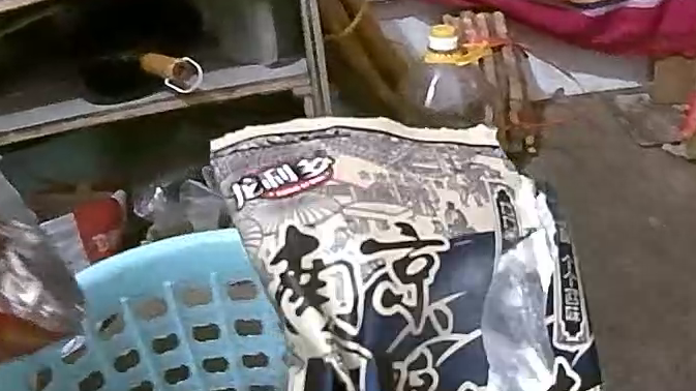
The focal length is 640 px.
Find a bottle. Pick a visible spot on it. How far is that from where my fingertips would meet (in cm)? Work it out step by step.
Where the fingertips would meet: at (350, 383), depth ≈ 12.9 cm
Bottle: at (448, 86), depth ≈ 104.7 cm
Forward = object depth - fingertip depth = 104.7 - 12.9 = 91.8 cm
Right of the fingertips ≈ 17.2 cm
Down from the fingertips ≈ -24.0 cm
Straight-line distance = sqrt(forward^2 + right^2 + down^2) = sqrt(91.8^2 + 17.2^2 + (-24.0)^2) = 96.4 cm
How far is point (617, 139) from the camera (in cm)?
132.2
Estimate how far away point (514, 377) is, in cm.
12.9
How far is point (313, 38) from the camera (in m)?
0.79
